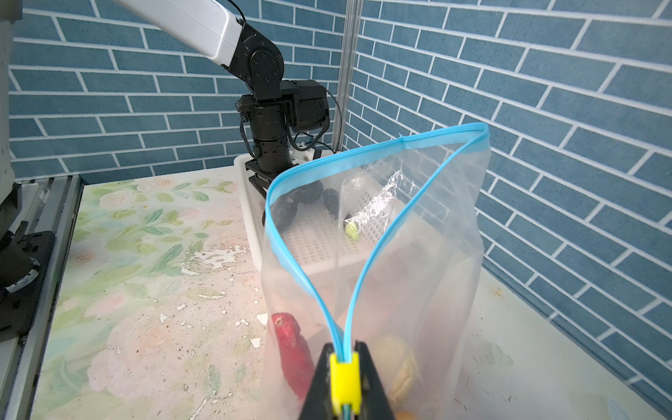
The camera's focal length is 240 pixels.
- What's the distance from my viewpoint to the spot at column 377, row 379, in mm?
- Somewhere near 74 mm.
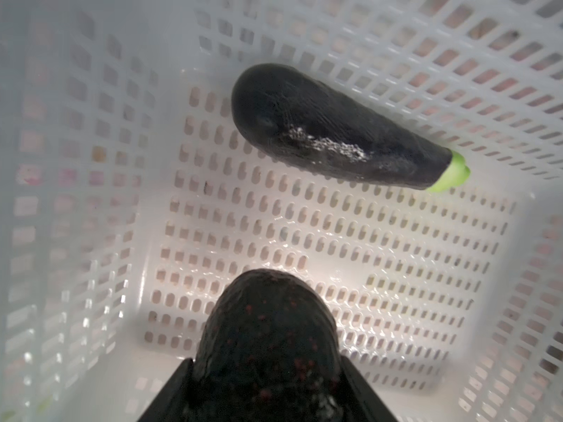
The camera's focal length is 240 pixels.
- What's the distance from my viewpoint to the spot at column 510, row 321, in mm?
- Somewhere near 200 mm.
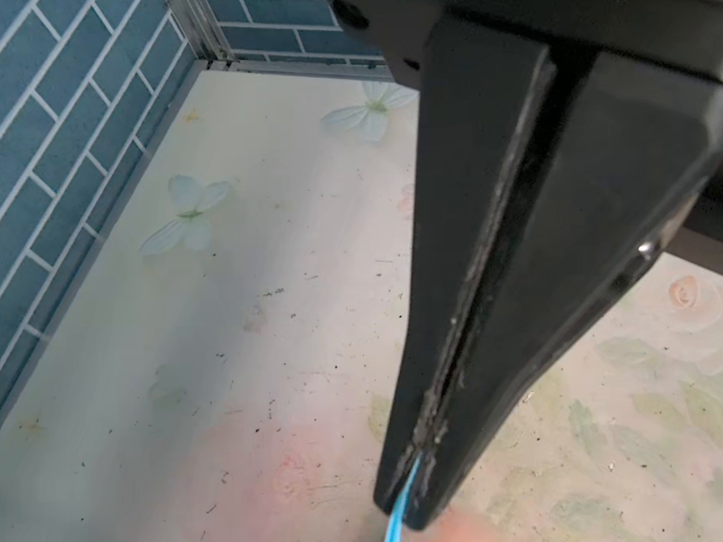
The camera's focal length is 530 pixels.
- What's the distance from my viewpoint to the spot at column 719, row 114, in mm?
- Somewhere near 68 mm.
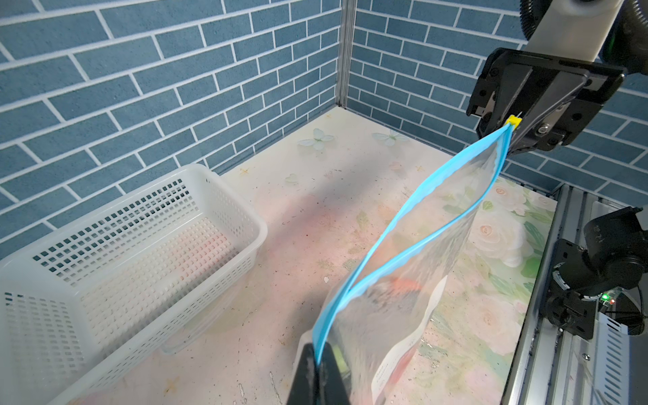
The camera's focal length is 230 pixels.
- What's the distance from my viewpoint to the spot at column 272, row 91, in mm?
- Somewhere near 652 mm.
